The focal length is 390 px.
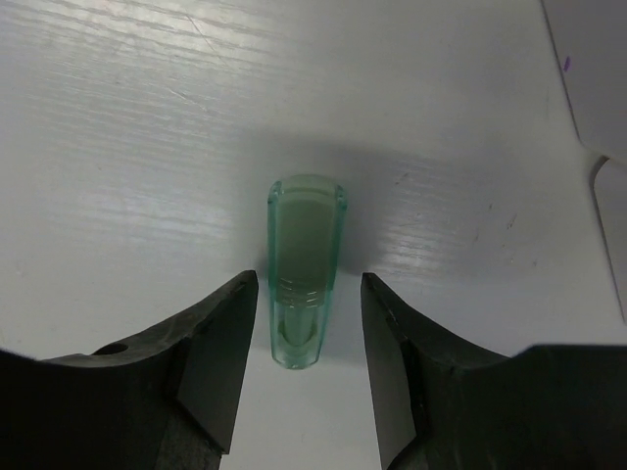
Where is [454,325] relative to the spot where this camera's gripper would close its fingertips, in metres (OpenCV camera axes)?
(0.063, 0.022, 0.018)

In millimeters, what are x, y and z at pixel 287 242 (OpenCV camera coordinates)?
(-12, 4, 135)

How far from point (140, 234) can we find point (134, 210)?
10 millimetres

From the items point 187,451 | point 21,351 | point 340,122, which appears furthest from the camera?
point 21,351

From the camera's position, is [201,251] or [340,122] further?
[201,251]

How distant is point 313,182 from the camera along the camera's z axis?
0.435 feet

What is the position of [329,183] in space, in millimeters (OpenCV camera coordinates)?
(3, -17, 134)

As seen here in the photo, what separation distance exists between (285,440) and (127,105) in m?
0.174

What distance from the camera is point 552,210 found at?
0.143 meters

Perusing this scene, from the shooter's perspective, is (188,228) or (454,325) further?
(454,325)

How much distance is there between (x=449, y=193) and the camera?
0.457ft

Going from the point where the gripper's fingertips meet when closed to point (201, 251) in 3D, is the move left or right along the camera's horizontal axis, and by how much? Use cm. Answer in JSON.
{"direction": "left", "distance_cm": 4.1}

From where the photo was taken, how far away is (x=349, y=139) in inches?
5.12

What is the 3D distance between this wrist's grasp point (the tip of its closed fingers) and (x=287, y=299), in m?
0.010

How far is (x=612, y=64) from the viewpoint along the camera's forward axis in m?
0.096

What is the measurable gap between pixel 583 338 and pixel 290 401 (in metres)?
0.139

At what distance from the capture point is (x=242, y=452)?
0.204 meters

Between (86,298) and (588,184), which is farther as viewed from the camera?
(86,298)

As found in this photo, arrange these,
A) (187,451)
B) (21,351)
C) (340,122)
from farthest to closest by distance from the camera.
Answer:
(21,351), (340,122), (187,451)

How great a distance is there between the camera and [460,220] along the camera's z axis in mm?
144

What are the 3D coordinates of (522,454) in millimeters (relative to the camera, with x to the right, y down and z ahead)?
(19, 21, 36)

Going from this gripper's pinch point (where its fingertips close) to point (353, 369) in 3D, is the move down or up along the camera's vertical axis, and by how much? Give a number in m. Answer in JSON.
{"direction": "down", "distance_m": 0.045}

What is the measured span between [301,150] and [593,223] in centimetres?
11.4

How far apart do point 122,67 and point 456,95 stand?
10.6 cm

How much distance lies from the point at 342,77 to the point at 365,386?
0.138m

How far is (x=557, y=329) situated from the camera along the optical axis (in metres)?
0.169

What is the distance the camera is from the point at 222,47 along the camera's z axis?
11.7 cm
